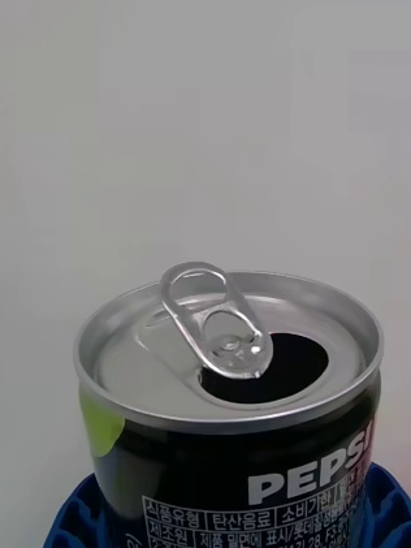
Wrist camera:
Does the camera see the surface at (x=297, y=56) from a shorter distance than the surface at (x=396, y=365)? Write 1 for yes and 0 for no.

1

how about the surface at (x=107, y=121), is it farther than 5 inches from the camera
Write 1 for yes and 0 for no.

1

Are the camera and the surface at (x=132, y=26) less than 15 inches apart? Write 1 for yes and 0 for no.

1

Which one is closer up, the surface at (x=115, y=73) or the surface at (x=5, y=503)? Reply in plain English.

Going with the surface at (x=115, y=73).

I need to know: is the surface at (x=33, y=542) over 20 inches from the camera? Write 1 for yes and 0 for no.

0

